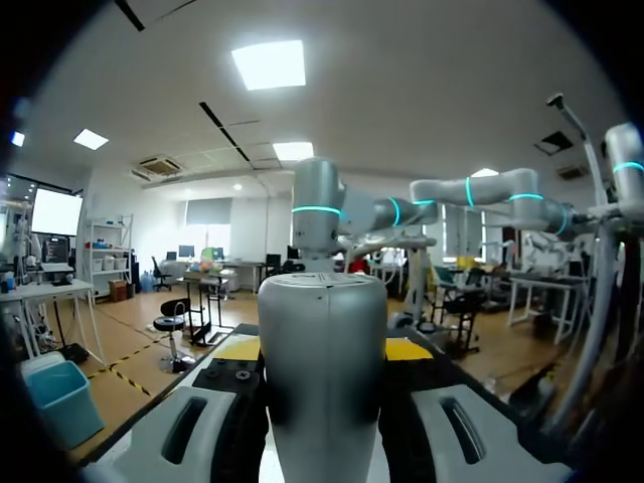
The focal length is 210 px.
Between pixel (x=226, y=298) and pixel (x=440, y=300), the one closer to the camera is pixel (x=440, y=300).
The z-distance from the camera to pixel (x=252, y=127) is 2.33 m.
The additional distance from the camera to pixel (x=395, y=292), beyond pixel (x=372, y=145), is 1.48 m.
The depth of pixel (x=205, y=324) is 2.22 m.
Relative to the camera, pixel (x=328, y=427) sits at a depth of 0.06 m.
